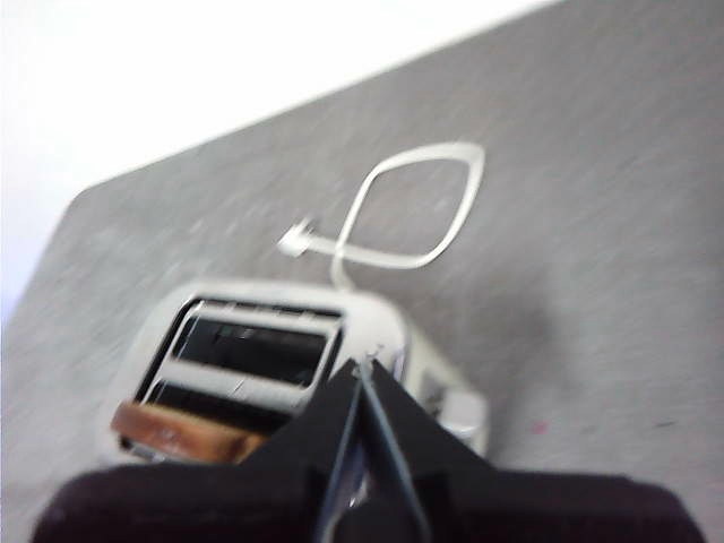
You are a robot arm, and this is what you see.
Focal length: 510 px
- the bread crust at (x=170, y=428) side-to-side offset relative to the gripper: left by 121mm
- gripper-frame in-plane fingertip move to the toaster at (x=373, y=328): right by 2mm and down by 73mm
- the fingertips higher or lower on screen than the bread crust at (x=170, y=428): higher
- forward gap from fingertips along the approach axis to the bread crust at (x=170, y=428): 139mm
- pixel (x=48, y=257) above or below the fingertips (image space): above
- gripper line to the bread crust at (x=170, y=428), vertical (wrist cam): down by 129mm
